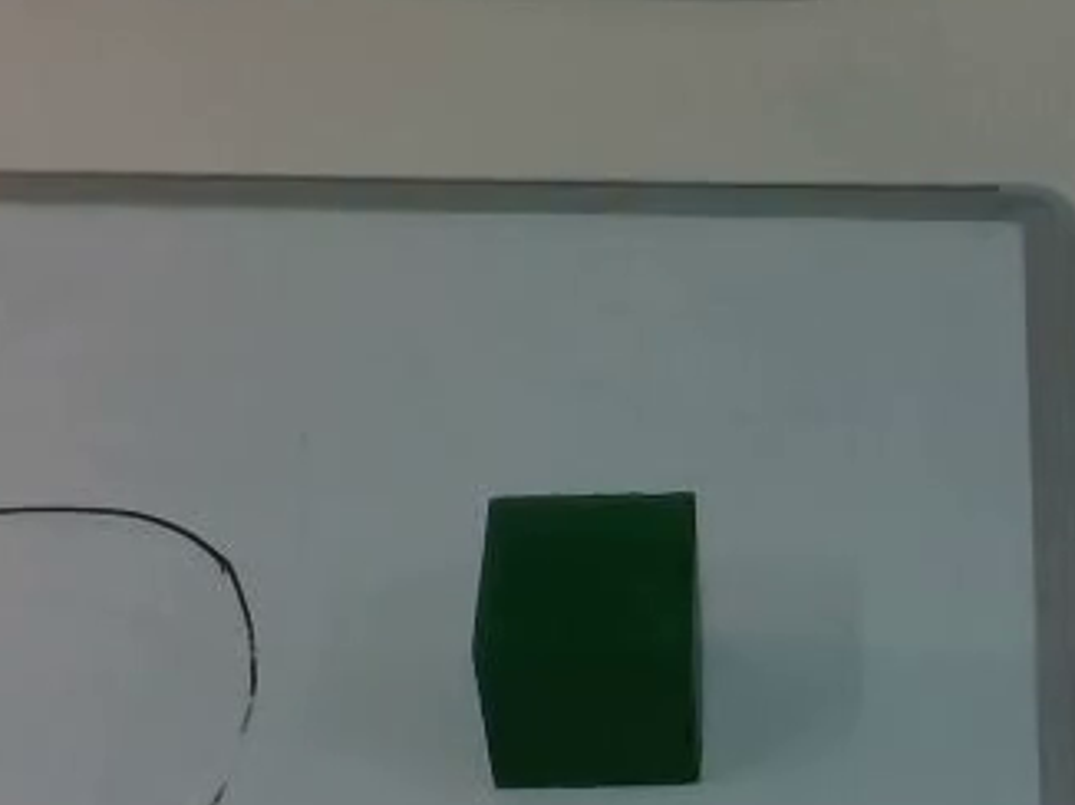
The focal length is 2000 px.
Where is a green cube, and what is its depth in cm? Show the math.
Pixel: (588, 641)
Edges: (583, 495), (589, 785)
Apparent span = √((589 − 583)² + (785 − 495)²) = 290 px
Actual span ≈ 6.7 cm
Distance from the camera = focal length × actual span ÷ apparent span = 2000 × 6.7 ÷ 290 = 46.2 cm
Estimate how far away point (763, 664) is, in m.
0.494
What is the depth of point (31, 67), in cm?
69.6
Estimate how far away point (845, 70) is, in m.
0.675
